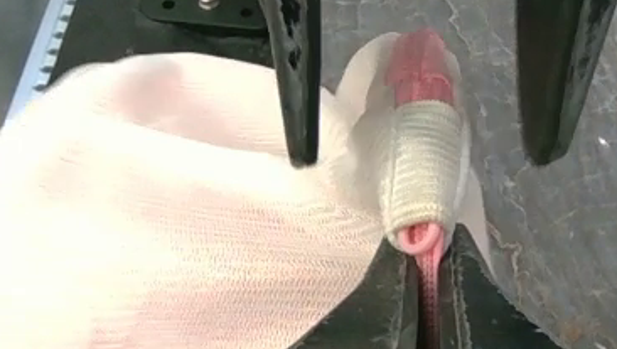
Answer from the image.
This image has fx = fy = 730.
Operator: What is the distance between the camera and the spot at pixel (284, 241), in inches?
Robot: 6.7
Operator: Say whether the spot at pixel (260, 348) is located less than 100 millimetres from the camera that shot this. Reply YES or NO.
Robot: NO
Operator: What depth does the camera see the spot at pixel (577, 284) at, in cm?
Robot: 32.8
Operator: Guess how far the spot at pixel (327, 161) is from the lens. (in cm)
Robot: 17.8
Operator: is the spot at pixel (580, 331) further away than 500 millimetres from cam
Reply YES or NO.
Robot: NO
